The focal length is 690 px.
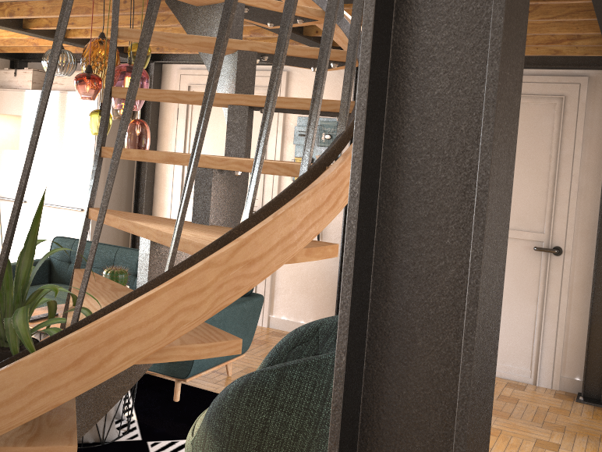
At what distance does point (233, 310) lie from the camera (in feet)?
14.7

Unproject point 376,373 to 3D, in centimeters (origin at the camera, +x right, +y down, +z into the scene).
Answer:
(8, 16, 76)

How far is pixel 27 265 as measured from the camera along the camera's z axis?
177 centimetres

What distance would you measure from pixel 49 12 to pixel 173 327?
357cm

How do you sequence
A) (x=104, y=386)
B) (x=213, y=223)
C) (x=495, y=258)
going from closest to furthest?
(x=495, y=258) → (x=104, y=386) → (x=213, y=223)

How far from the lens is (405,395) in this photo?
748 mm

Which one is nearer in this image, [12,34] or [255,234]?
[255,234]

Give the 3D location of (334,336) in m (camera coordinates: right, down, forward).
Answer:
(0.15, 0.50, 3.18)

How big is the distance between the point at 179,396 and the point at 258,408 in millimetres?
2024

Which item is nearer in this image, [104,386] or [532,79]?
[104,386]

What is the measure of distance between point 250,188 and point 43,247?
542 cm

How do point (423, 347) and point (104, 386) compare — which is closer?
point (423, 347)

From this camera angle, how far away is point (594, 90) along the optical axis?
501cm

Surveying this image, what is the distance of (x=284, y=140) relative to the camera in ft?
20.1

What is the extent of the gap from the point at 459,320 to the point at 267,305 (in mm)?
5608

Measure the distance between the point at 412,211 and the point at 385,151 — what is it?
0.23 ft

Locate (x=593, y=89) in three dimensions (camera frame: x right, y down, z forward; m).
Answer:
(2.11, -0.99, 5.01)

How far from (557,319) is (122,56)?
14.2 ft

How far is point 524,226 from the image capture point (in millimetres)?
5282

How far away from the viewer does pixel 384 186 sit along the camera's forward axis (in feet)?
2.44

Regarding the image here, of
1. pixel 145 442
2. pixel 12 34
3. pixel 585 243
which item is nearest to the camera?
pixel 145 442

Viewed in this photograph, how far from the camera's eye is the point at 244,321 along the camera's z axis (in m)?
4.65

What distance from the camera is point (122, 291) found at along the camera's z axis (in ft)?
7.35
